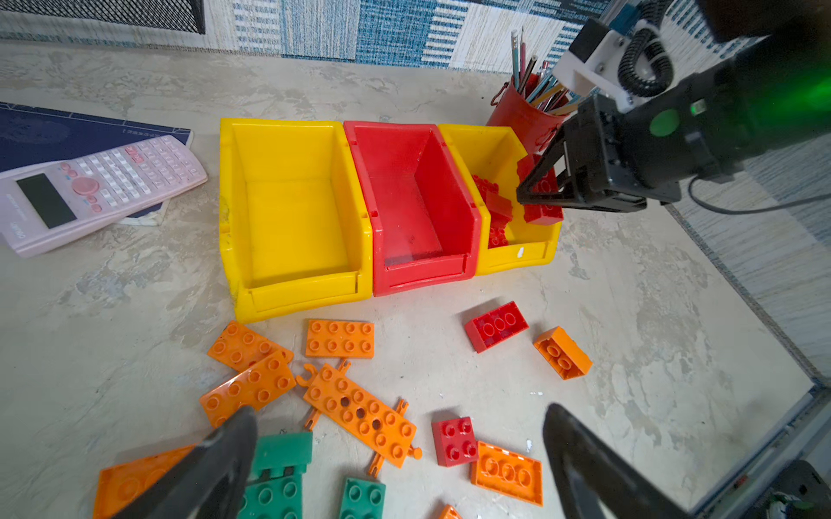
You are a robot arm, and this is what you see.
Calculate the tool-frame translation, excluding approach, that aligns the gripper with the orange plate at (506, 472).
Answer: 9.7 cm right, then 19.4 cm down
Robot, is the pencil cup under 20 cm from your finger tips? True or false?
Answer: false
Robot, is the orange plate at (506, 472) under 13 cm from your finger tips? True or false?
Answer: false
